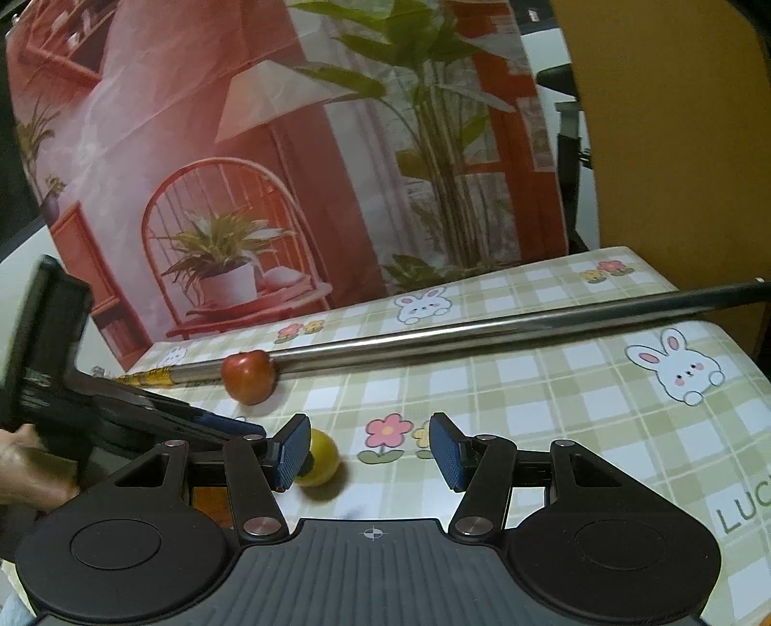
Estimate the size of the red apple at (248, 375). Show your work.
Actual span: about 5.8 cm
Opposite edges: (243, 352), (256, 403)
Apparent span = sqrt((256 - 243)^2 + (403 - 352)^2) = 53 px
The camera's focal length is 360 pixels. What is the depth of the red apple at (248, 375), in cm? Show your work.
Depth = focal length * actual span / apparent span = 360 * 5.8 / 53 = 39.4 cm
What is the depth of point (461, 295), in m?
0.459
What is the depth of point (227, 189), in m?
0.644
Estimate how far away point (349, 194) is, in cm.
64.0
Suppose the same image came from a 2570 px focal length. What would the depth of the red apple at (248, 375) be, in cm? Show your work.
Depth = focal length * actual span / apparent span = 2570 * 5.8 / 53 = 281.2 cm
